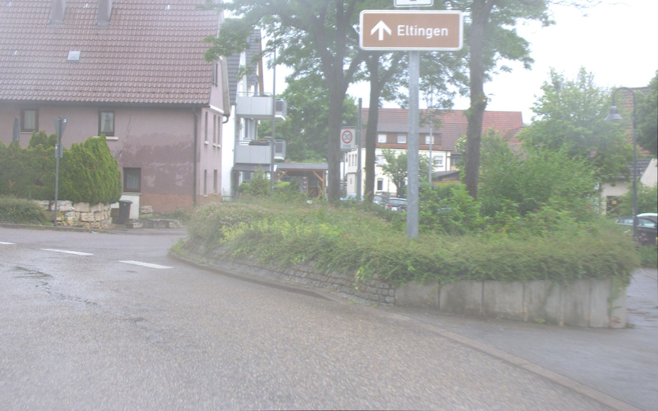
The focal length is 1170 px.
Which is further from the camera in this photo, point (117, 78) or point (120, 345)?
point (117, 78)

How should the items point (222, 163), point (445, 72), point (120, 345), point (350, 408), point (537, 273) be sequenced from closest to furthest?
1. point (350, 408)
2. point (120, 345)
3. point (537, 273)
4. point (445, 72)
5. point (222, 163)

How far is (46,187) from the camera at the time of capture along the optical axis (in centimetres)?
3833

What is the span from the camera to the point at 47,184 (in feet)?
126

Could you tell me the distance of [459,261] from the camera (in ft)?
44.2

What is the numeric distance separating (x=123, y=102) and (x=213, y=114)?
3.89m

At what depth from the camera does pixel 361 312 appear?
1314cm

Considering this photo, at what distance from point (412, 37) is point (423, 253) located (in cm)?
296

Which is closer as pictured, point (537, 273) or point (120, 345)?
point (120, 345)

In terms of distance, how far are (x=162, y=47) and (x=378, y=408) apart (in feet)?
149

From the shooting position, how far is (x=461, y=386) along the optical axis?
876 centimetres

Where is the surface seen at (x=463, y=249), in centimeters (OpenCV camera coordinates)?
(166, 59, 1431)

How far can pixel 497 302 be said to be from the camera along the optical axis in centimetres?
1342

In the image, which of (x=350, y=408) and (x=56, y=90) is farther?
(x=56, y=90)

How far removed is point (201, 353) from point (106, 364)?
101 centimetres

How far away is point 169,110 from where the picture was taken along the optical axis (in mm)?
50118

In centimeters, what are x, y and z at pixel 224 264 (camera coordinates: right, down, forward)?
(-159, 98, 1824)

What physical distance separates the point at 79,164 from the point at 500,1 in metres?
23.8

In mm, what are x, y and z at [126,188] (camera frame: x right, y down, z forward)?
(-7264, -477, 42621)

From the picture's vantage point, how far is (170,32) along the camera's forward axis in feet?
172

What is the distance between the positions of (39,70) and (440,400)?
4556 centimetres

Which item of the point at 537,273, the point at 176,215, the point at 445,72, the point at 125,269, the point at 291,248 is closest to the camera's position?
the point at 537,273

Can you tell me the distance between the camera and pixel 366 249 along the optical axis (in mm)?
14481
